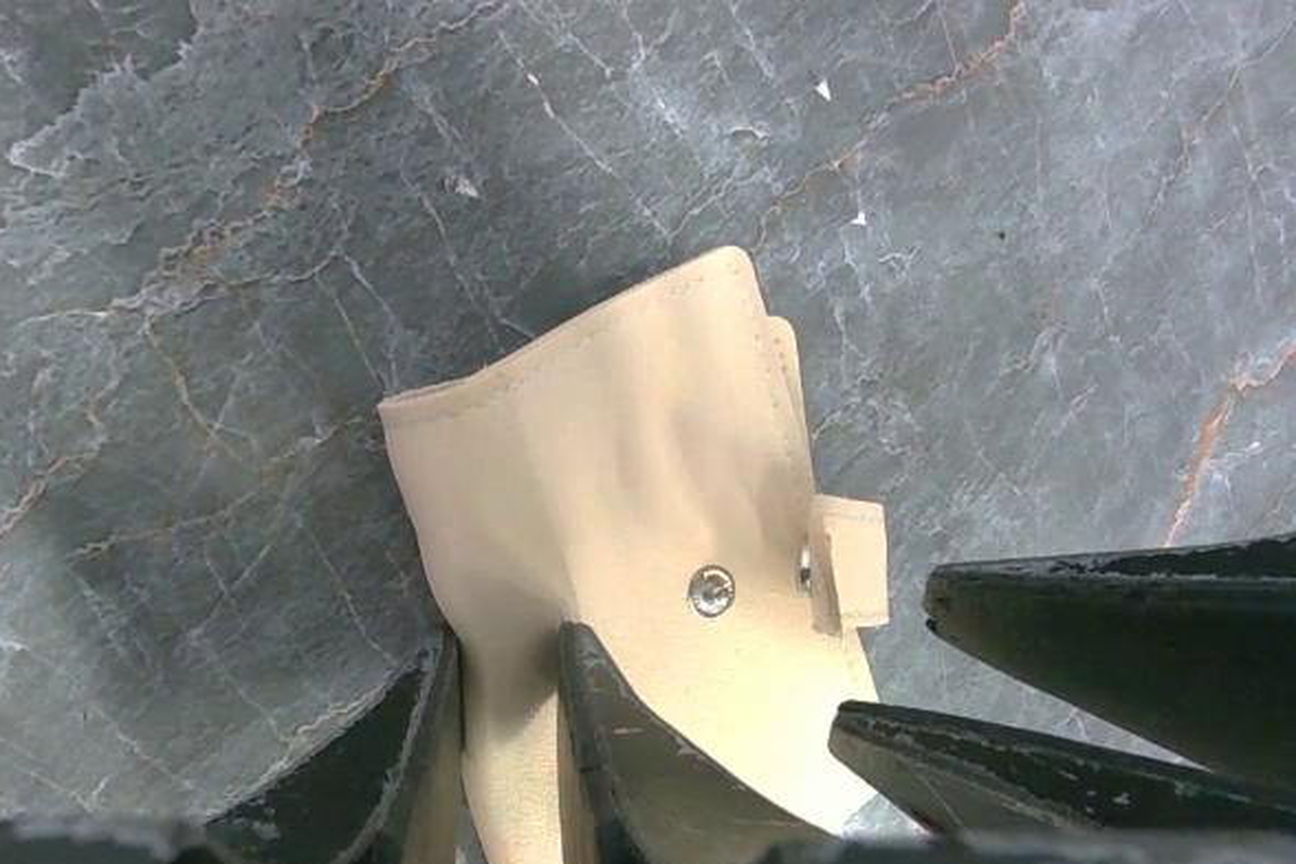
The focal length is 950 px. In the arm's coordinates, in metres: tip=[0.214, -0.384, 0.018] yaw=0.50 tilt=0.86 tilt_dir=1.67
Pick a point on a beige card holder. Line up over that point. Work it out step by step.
Beige card holder: pixel (619, 511)
Going straight down, the gripper lands at: (508, 649)
Error right in the picture ≈ 0.016 m
Error up in the picture ≈ 0.022 m
Picture right, in the arm's axes = (cos(yaw), sin(yaw)) = (cos(0.50), sin(0.50)) = (0.878, 0.479)
Picture up, in the arm's axes = (-sin(yaw), cos(yaw)) = (-0.479, 0.878)
Move = error right × picture right + error up × picture up = 0.016 × (0.878, 0.479) + 0.022 × (-0.479, 0.878) = (0.004, 0.027) m
Target = tip + move = (0.214, -0.384) + (0.004, 0.027) = (0.218, -0.357) m
Length of the move = √(0.004² + 0.027²) = 0.027 m
Already lined up (within 0.02 m)? 0.027 ≥ 0.02, so no
